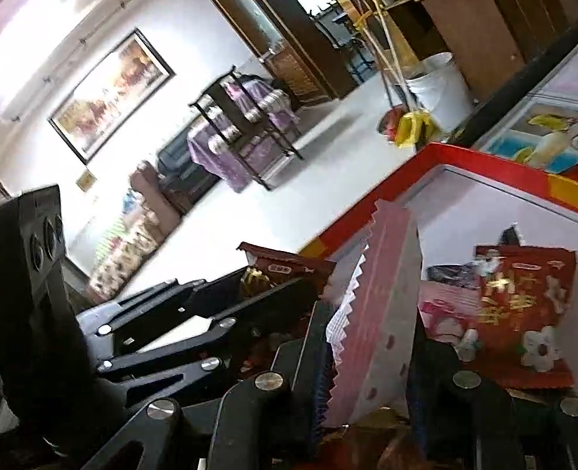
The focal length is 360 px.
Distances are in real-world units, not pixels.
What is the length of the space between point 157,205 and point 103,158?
1225 millimetres

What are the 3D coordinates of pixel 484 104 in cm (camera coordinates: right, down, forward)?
(18.6, -12.8, 29.4)

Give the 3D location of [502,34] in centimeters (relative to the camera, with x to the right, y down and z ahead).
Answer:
(80.4, -80.2, 106.7)

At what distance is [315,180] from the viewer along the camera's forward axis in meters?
2.485

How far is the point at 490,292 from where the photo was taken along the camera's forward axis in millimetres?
132

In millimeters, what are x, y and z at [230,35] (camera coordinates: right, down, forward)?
(-930, -2750, 4454)

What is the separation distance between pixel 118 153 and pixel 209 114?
2322mm

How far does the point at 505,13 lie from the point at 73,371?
1523mm

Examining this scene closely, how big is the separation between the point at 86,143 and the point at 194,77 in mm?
1770

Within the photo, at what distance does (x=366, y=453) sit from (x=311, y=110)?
4.137m

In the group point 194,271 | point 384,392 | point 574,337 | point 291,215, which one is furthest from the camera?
point 194,271

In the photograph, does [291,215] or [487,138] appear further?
[291,215]

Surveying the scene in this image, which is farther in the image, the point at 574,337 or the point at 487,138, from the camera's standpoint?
the point at 487,138

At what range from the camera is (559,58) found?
26.1 cm

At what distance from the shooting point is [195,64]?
4444 mm

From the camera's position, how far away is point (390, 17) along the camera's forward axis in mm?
1619

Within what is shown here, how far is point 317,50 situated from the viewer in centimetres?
334.5

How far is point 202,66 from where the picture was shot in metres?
4.473

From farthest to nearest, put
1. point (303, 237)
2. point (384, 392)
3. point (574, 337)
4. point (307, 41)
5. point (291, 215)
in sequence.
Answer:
point (307, 41) > point (291, 215) > point (303, 237) > point (574, 337) > point (384, 392)

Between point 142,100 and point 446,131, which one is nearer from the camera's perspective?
point 446,131

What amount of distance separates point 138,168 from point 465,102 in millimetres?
3753

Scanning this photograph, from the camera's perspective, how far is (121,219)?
4.523m

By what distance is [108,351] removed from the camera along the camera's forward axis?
0.143m
